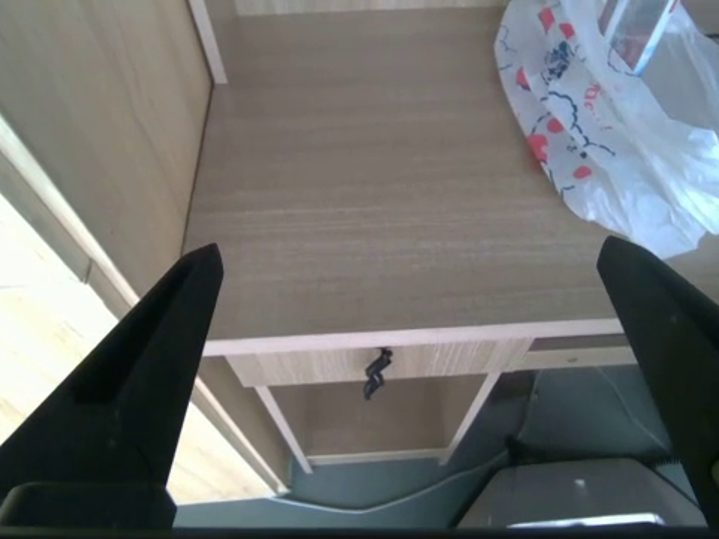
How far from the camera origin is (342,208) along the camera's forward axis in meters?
0.460

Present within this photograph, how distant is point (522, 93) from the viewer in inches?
20.04

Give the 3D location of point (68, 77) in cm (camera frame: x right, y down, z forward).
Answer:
(-15.7, -10.4, 26.8)

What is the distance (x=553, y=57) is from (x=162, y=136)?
0.365 metres

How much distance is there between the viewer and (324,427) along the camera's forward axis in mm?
930

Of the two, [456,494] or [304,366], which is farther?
[456,494]

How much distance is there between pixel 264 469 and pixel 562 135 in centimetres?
64.7

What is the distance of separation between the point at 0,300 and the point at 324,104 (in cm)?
36.8

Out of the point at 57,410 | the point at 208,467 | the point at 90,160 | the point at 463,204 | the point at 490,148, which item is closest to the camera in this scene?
the point at 57,410

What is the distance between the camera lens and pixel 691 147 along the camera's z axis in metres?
0.338

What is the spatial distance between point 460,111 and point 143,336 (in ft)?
1.656

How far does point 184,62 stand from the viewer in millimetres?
473

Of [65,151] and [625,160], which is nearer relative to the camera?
[65,151]

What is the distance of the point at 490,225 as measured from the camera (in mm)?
449

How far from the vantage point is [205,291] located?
0.393ft

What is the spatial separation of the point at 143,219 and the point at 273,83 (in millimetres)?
282

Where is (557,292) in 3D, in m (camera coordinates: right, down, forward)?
(0.165, 0.020, 0.407)

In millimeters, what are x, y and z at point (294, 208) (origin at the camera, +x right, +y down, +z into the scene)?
(-60, -56, 461)

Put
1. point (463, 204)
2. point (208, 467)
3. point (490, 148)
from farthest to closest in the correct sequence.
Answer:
point (208, 467) > point (490, 148) > point (463, 204)

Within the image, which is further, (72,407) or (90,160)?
(90,160)

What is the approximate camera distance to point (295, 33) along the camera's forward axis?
0.623 meters

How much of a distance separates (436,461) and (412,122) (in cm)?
72.2

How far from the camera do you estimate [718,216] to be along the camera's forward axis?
36.7cm
